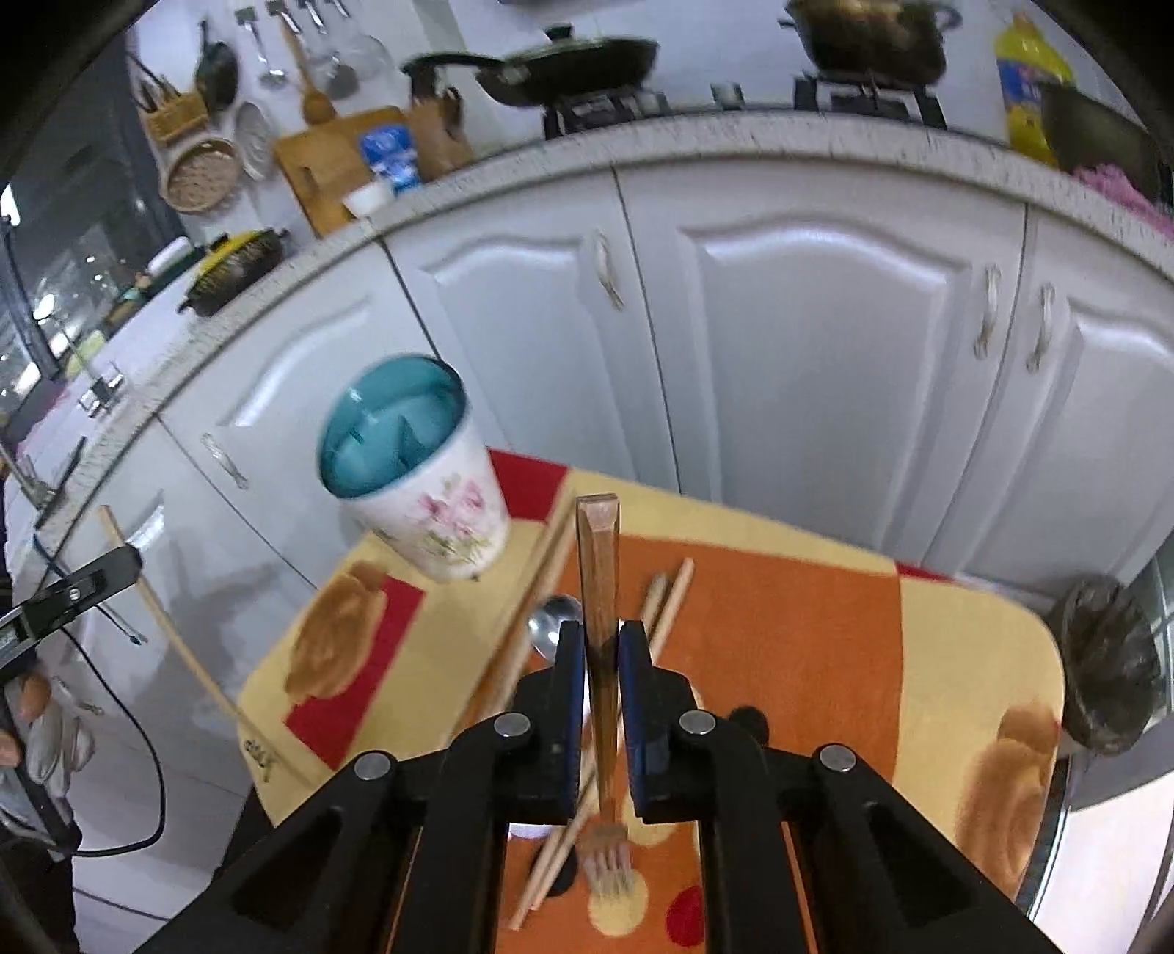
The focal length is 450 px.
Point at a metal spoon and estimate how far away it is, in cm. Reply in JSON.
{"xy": [544, 624], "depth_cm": 27.4}
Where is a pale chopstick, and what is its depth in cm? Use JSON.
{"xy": [682, 588], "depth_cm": 28.0}
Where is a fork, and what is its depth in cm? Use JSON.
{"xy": [605, 853], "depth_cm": 18.8}
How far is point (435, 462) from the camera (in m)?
0.261
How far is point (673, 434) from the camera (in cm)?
68.3
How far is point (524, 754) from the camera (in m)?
0.074
